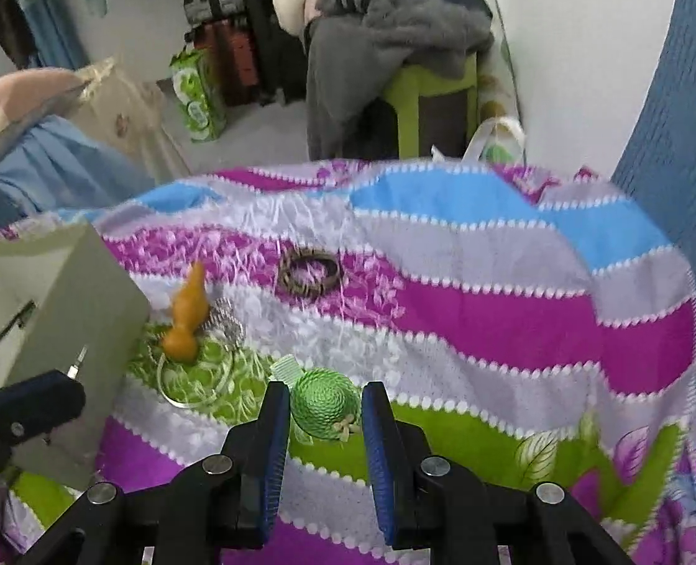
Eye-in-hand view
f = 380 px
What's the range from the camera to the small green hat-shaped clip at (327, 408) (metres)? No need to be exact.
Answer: 0.12
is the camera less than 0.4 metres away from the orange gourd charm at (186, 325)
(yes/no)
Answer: yes
